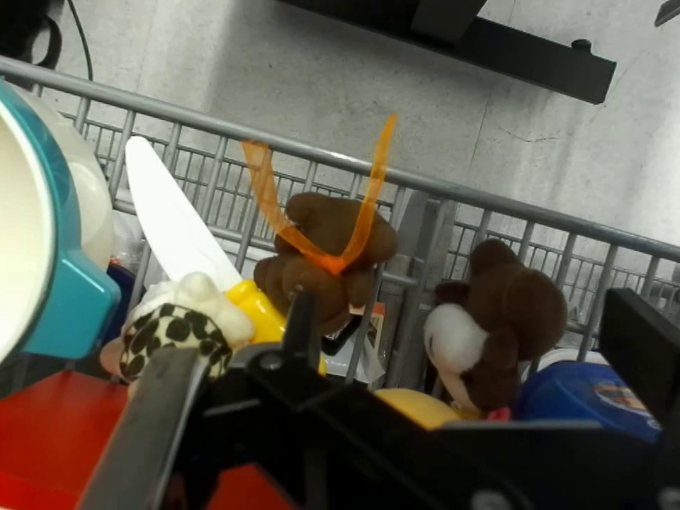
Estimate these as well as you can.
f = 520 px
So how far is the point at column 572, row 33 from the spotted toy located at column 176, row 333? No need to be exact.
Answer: Approx. 971 millimeters
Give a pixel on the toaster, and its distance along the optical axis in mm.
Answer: No toaster in view
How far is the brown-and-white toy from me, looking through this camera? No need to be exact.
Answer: Approx. 187 millimeters
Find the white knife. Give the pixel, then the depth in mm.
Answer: column 176, row 219, 227 millimeters
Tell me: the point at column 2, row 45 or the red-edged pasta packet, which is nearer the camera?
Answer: Not in this picture
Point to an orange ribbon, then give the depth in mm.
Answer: column 331, row 262, 204 millimeters
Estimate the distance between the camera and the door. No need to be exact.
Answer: No door in this image
